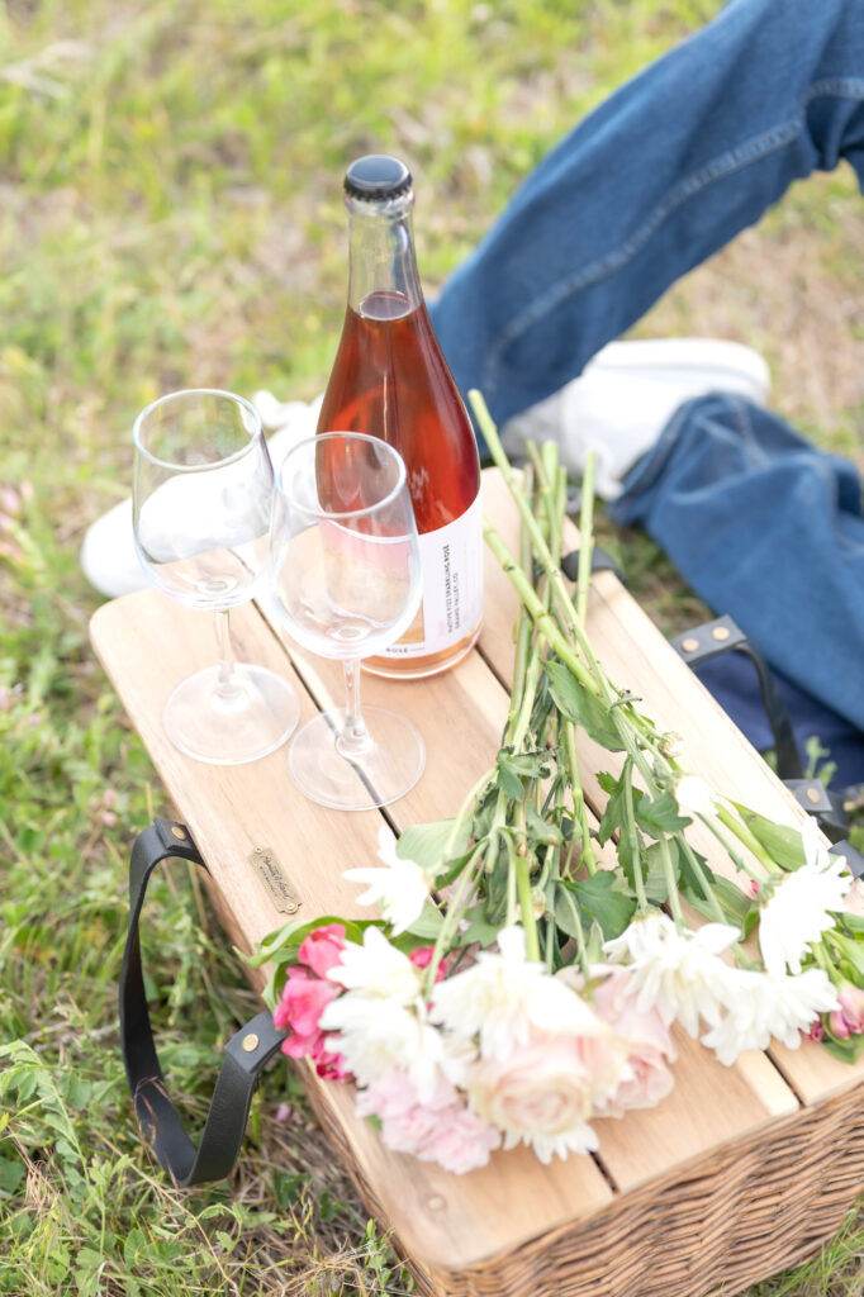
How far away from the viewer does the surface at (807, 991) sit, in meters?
0.812 m.

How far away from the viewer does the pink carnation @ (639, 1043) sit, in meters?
0.787 m.

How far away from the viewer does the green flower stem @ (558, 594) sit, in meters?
1.024 m.

